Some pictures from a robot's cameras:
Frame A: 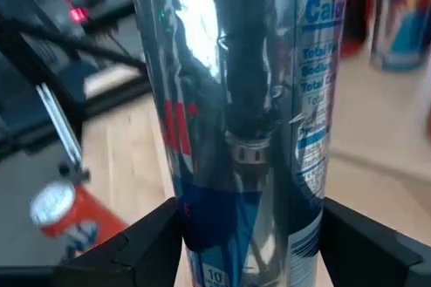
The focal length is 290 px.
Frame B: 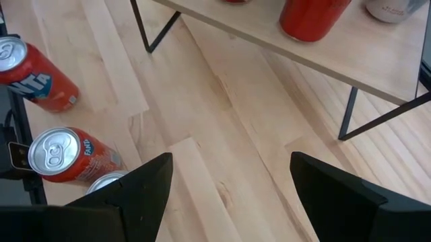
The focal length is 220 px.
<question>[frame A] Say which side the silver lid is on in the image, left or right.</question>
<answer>left</answer>
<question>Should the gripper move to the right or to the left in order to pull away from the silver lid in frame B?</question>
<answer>right</answer>
